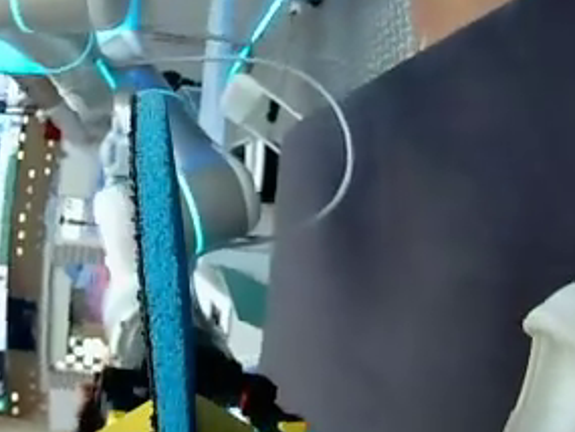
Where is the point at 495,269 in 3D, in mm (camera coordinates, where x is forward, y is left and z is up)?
(394, -213, -50)

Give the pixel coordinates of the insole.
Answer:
(160, 265)

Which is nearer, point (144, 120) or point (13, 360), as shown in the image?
point (144, 120)

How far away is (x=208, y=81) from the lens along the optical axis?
2442 mm

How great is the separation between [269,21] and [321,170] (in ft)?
10.497

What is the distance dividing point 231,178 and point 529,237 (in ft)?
1.061

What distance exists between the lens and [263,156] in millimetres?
3100

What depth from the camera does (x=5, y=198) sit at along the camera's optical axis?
585.8 cm

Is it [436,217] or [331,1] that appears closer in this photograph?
[436,217]

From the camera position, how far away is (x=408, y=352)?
0.508 metres

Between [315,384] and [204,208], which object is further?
[315,384]

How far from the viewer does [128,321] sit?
1.196 feet

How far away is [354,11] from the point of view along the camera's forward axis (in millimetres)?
2365

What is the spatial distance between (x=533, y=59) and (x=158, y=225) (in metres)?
0.418

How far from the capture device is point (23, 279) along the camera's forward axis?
20.027ft

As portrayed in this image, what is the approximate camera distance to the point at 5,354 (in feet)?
19.372

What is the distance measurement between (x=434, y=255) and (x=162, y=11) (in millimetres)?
4206

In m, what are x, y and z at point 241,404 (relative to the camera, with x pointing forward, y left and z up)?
(0.289, 0.029, -0.137)
